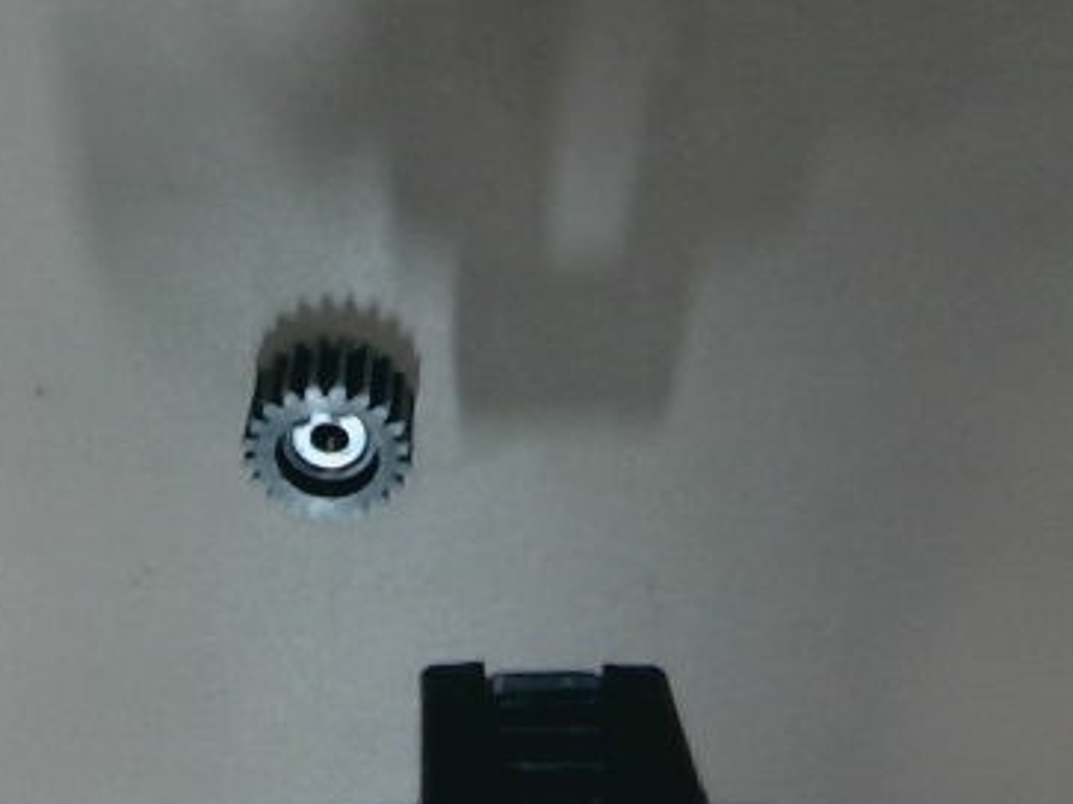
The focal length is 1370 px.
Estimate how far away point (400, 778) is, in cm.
21.5
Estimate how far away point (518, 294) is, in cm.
17.3
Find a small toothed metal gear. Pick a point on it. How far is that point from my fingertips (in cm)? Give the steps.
Where the fingertips would meet: pixel (542, 751), depth ≈ 16.0 cm
Small toothed metal gear: pixel (332, 403), depth ≈ 16.8 cm
Ahead = object depth - fingertip depth = 16.8 - 16.0 = 0.8 cm
Right of the fingertips ≈ -2.5 cm
Down from the fingertips ≈ -4.0 cm
Distance = √(ahead² + right² + down²) = √(0.8² + (-2.5)² + (-4.0)²) = 4.8 cm
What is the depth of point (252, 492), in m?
0.188
